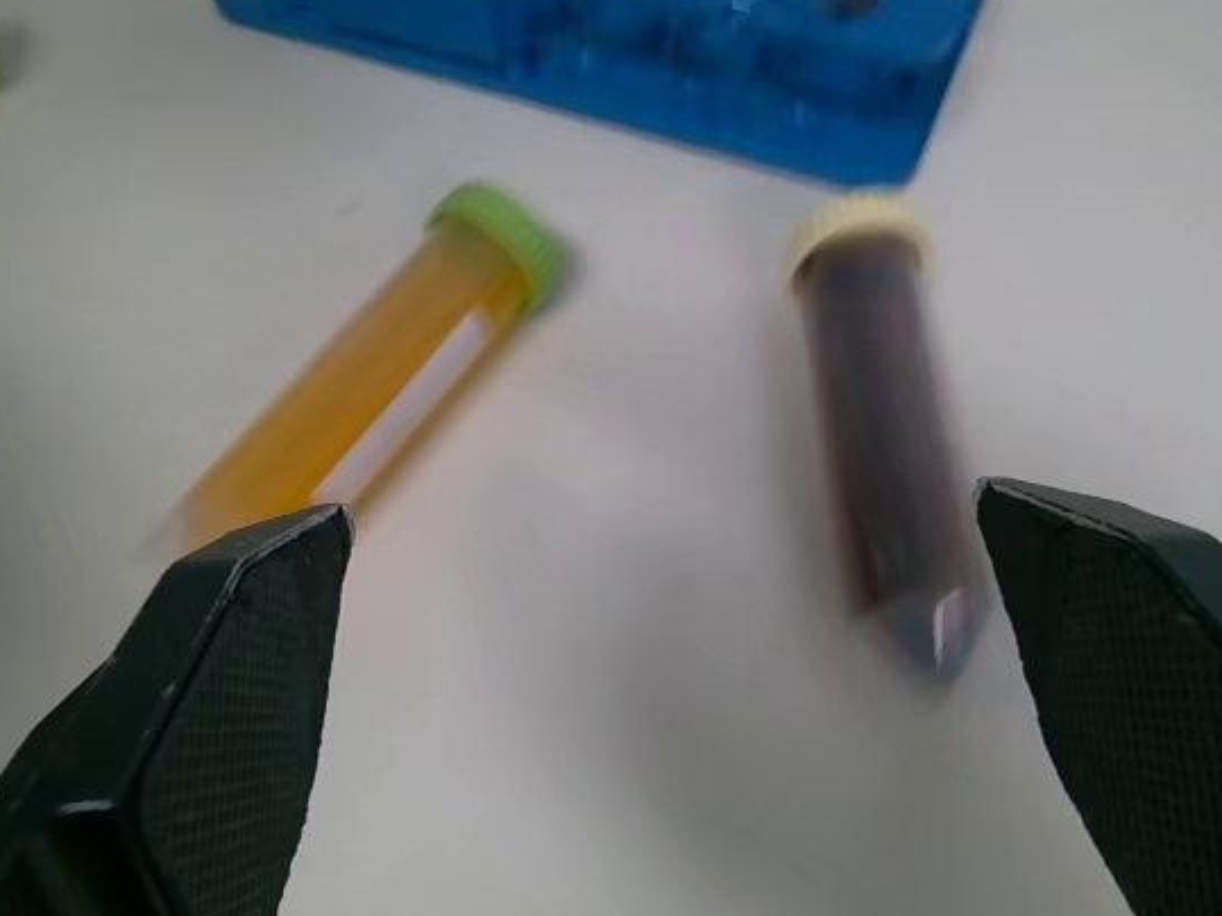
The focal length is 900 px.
Q: If one sentence says the brown tube seen at [880, 431] is not left of centre and another says the brown tube seen at [880, 431] is not right of centre, which sentence is correct, the second or the first?
A) the second B) the first
A: B) the first
Q: Someone sharing the camera's viewpoint is told to glance toward the yellow tube seen at [375, 372]. With 12 o'clock straight ahead, should they glance nearer 3 o'clock or 9 o'clock?
A) 9 o'clock B) 3 o'clock
A: A) 9 o'clock
Q: Scanning the picture left to right like English text, which would you reach first, the yellow tube seen at [375, 372] or the brown tube seen at [880, 431]?
A) the brown tube B) the yellow tube
A: B) the yellow tube
